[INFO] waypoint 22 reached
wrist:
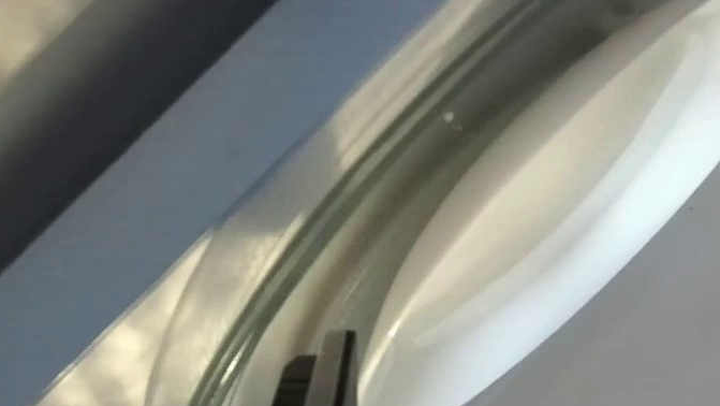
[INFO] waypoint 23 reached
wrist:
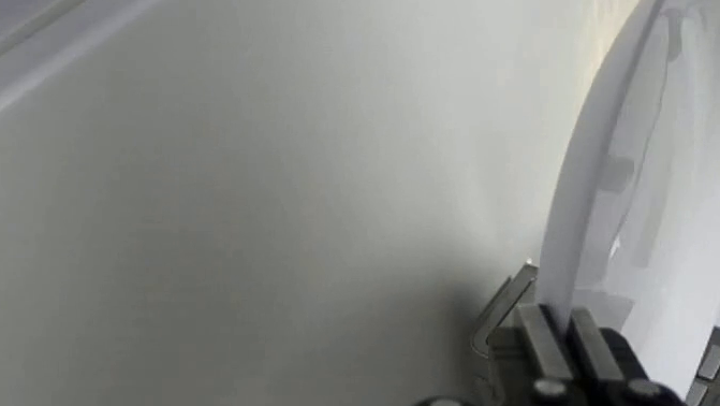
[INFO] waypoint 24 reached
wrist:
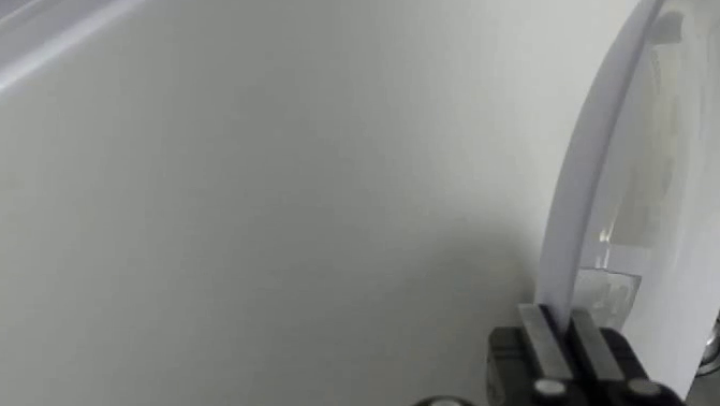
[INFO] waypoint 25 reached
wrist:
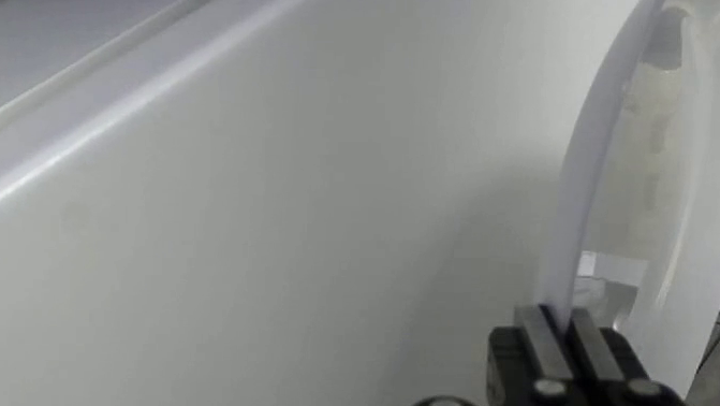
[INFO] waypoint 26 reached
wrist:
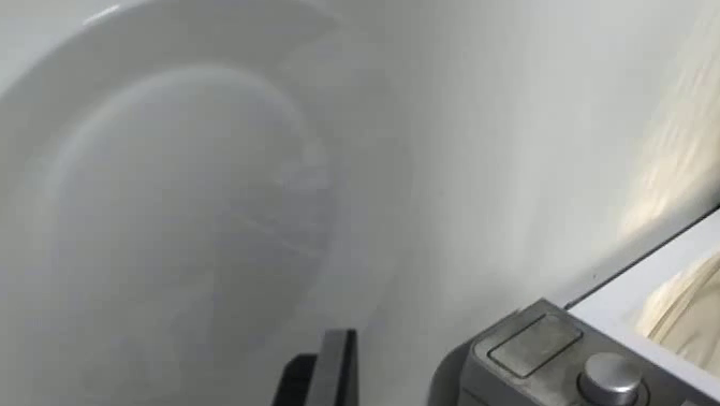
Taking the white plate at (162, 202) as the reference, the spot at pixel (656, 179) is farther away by 28 centimetres.
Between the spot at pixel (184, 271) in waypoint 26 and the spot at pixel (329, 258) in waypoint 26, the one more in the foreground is the spot at pixel (184, 271) in waypoint 26.
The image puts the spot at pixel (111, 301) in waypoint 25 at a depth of 20 centimetres.
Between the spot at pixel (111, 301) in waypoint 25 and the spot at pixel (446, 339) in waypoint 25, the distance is 15 centimetres.
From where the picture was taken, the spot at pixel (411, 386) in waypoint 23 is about 44 centimetres away.
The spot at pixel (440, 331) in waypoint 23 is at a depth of 45 centimetres.
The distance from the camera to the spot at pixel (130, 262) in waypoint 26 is 26 centimetres.
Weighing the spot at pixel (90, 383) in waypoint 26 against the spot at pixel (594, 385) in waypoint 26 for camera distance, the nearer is the spot at pixel (90, 383) in waypoint 26.
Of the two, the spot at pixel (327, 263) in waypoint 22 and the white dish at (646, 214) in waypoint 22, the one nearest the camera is the spot at pixel (327, 263) in waypoint 22.
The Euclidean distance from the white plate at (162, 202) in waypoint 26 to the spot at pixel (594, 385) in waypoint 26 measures 25 centimetres.
